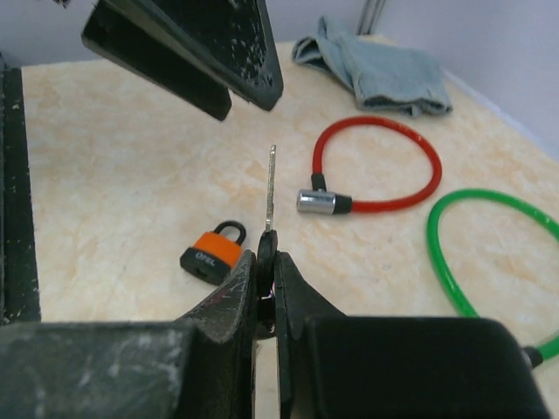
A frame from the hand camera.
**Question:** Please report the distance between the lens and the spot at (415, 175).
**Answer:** 46.2cm.

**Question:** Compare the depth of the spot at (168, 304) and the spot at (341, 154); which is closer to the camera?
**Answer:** The spot at (168, 304).

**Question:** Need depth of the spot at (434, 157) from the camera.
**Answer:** 47.8cm.

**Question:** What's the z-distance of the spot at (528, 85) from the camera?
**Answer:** 54.8cm.

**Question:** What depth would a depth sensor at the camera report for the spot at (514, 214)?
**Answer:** 43.7cm.

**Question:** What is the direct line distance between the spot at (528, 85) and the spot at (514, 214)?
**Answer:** 25.8cm.

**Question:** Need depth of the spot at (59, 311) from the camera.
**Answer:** 28.4cm.

